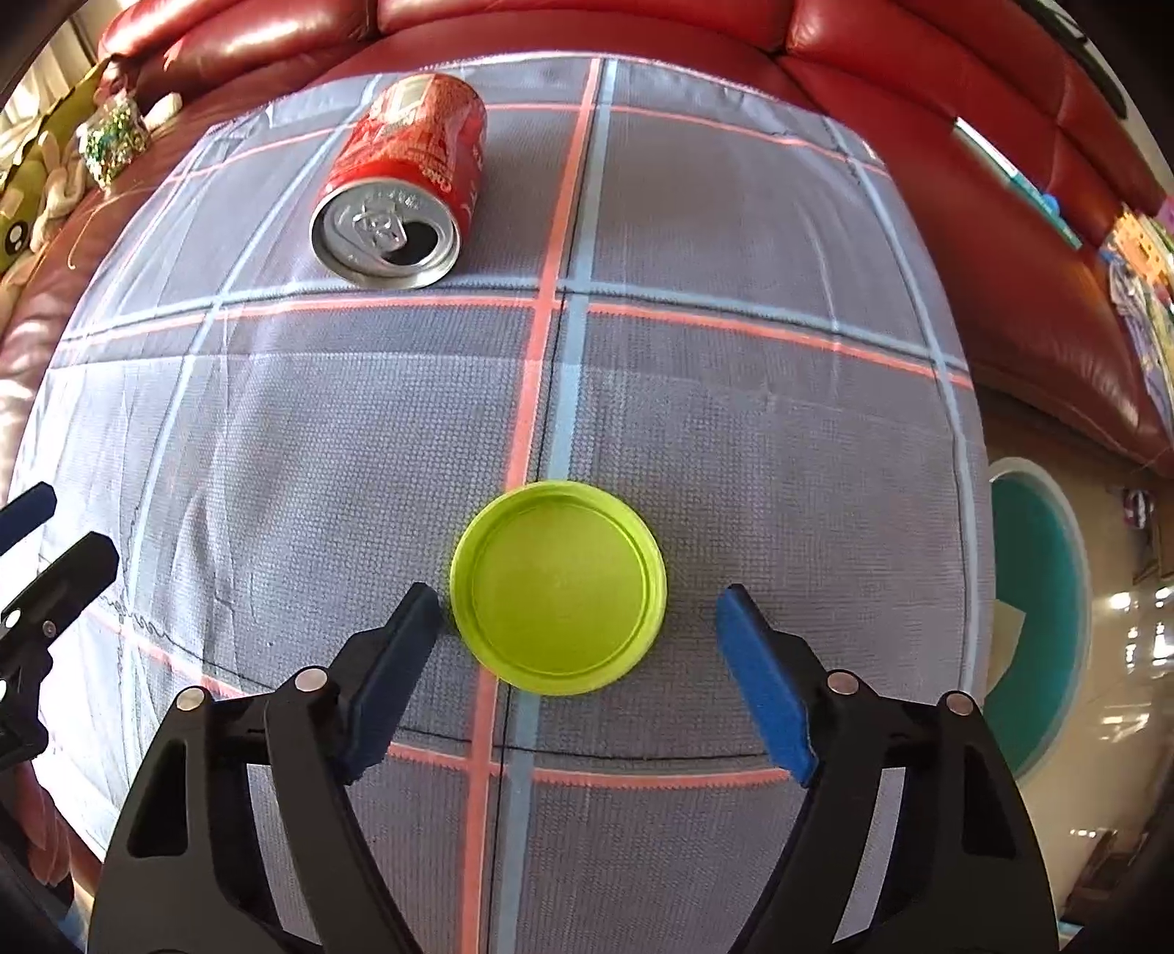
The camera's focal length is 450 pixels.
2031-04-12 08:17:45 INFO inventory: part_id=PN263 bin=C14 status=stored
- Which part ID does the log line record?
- PN263
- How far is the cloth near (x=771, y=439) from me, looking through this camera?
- around 13.6 centimeters
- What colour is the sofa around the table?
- The sofa is dark red.
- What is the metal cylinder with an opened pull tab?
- A drink can
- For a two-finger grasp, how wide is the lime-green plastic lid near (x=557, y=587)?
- around 5.8 centimeters
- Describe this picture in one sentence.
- A gripper reaches over a table covered with a checked cloth, with a round plastic item between its fingers, a drink can lying on its side, and a leather sofa behind.
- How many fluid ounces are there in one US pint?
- There are 16 US fluid ounces in one US pint.
